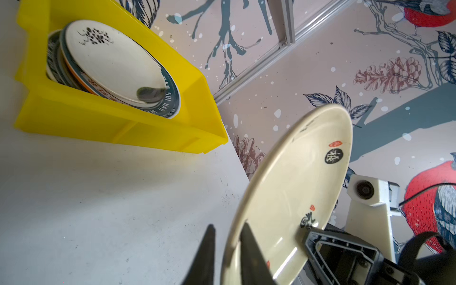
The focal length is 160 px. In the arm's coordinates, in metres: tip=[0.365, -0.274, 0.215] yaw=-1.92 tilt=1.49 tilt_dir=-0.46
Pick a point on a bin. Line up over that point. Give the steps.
Bin: pixel (98, 119)
Going straight down, the gripper lands: below the picture
Gap right in the picture ~ -0.100 m
Gap up in the picture ~ 0.135 m
Picture right, in the arm's axes = (cos(yaw), sin(yaw)) = (cos(-1.92), sin(-1.92)) = (-0.342, -0.940)
Picture up, in the arm's axes = (-sin(yaw), cos(yaw)) = (0.940, -0.342)
Move = gap right * picture right + gap up * picture up = -0.100 * (-0.342, -0.940) + 0.135 * (0.940, -0.342) = (0.161, 0.048) m
New position = tip + move = (0.365, -0.274) + (0.161, 0.048) = (0.526, -0.226) m
Distance to move = sqrt(0.161**2 + 0.048**2) = 0.168 m
Lined up before moving (within 0.02 m)? 0.168 >= 0.02, so no
